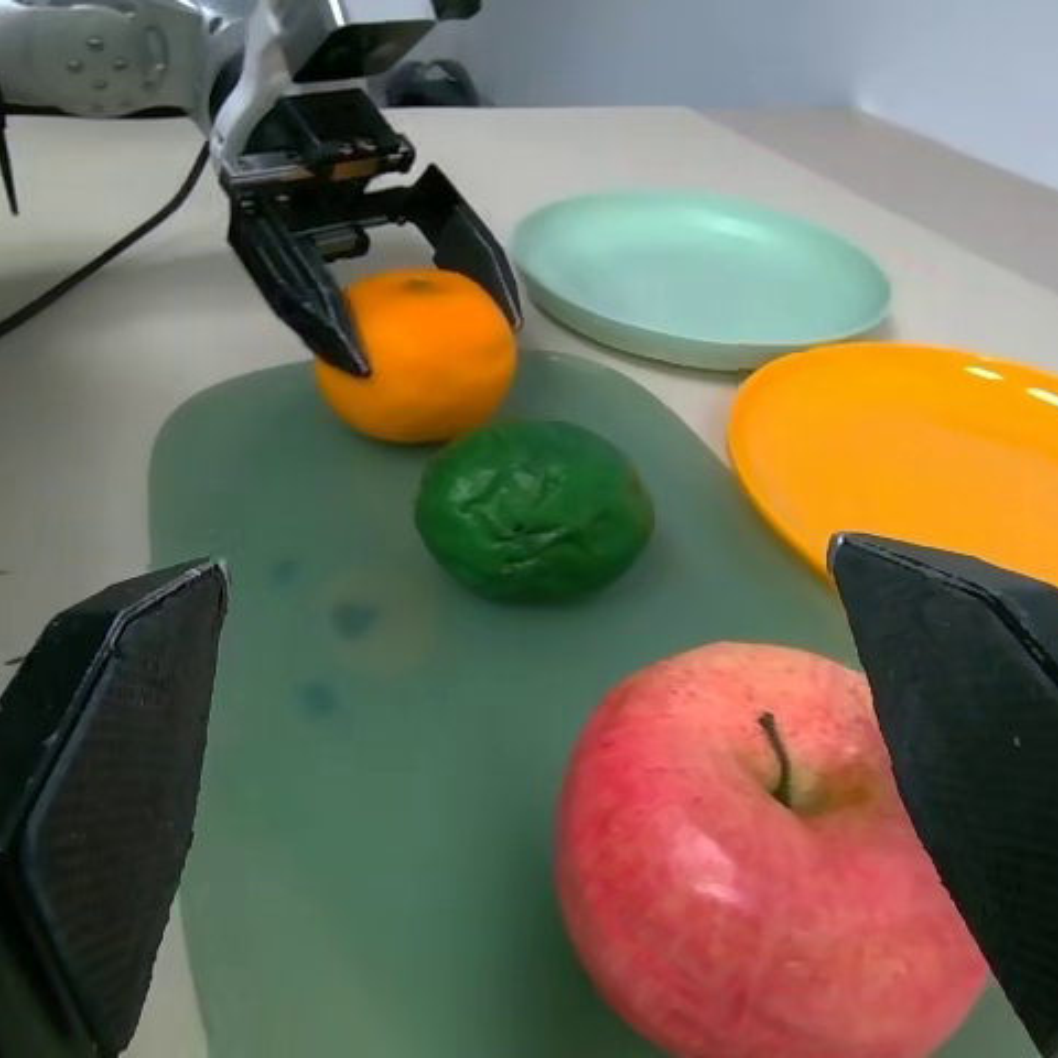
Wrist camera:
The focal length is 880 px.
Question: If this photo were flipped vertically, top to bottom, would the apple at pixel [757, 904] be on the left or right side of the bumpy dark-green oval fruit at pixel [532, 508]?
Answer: right

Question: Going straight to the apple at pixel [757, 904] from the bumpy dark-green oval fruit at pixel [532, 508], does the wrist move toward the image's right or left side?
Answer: right

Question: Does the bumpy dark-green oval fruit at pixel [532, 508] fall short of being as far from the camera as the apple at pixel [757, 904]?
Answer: no

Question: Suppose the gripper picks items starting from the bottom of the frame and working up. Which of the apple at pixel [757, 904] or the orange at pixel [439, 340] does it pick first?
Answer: the apple

